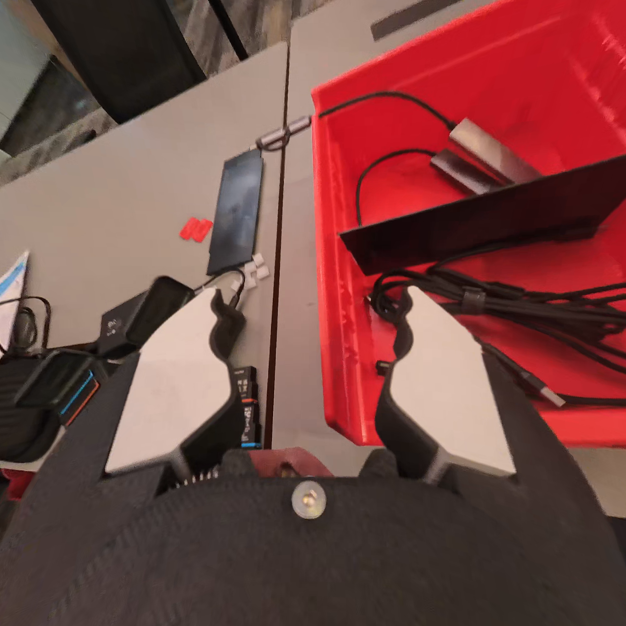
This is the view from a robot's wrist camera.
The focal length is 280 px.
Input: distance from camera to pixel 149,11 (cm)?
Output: 65.1 centimeters.
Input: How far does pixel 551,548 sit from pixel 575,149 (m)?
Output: 0.304 meters.
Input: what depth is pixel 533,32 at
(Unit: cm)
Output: 20.8 centimeters.
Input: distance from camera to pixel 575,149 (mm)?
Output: 225 millimeters.
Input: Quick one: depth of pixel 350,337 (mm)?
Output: 198 millimeters.
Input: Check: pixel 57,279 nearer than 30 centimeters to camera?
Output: No.
